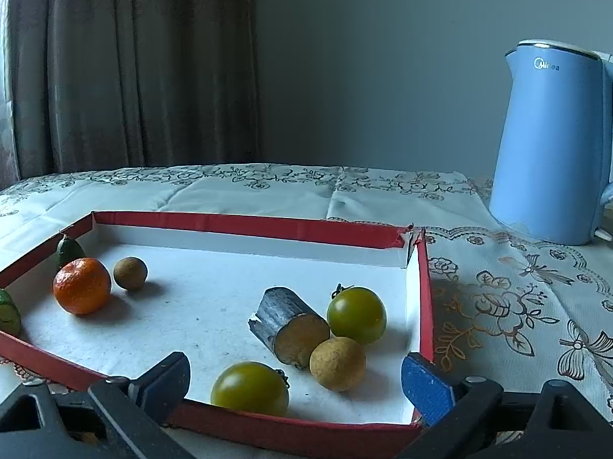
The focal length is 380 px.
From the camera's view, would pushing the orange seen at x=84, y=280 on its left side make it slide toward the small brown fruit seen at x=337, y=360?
Yes
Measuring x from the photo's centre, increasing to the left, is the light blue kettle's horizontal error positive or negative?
Negative
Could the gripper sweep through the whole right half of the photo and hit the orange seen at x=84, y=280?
No
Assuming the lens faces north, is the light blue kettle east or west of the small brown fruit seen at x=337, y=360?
East
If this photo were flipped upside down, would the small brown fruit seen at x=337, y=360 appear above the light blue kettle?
Yes
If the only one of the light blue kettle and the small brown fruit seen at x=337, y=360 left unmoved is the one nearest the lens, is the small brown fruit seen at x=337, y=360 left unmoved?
Yes
